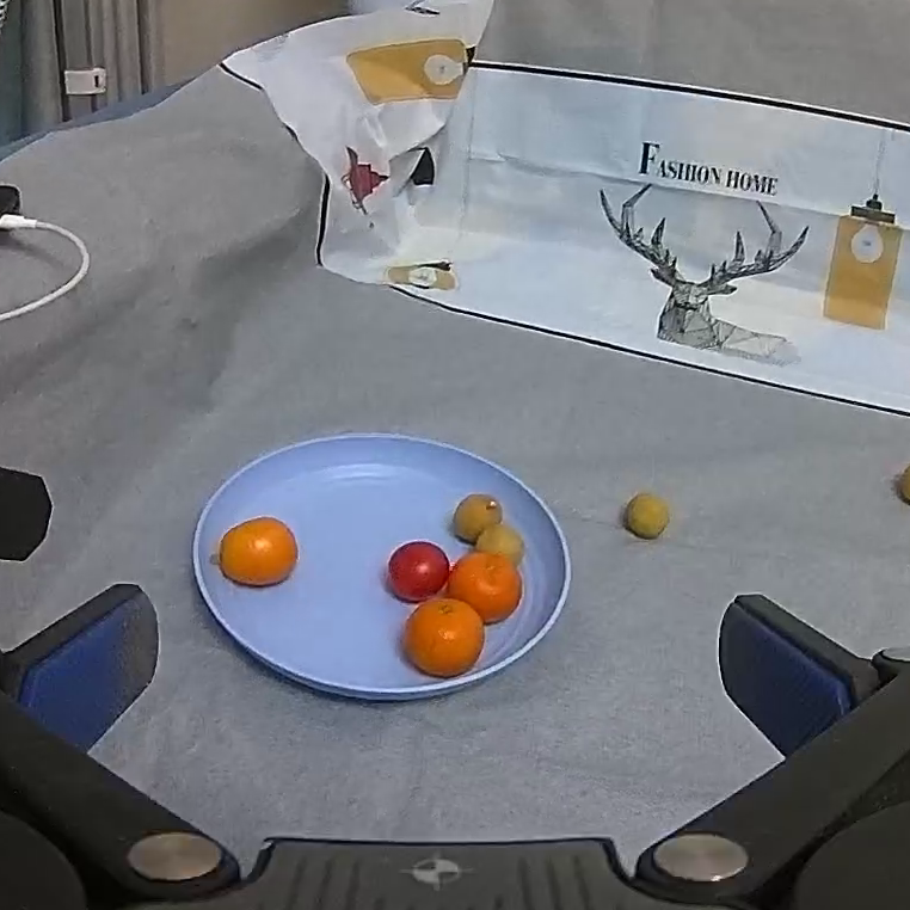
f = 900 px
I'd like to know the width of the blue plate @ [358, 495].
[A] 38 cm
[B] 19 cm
B
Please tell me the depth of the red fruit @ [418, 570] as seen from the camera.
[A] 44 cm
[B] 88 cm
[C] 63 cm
A
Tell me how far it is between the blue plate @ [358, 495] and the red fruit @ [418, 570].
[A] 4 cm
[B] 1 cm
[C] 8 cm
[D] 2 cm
C
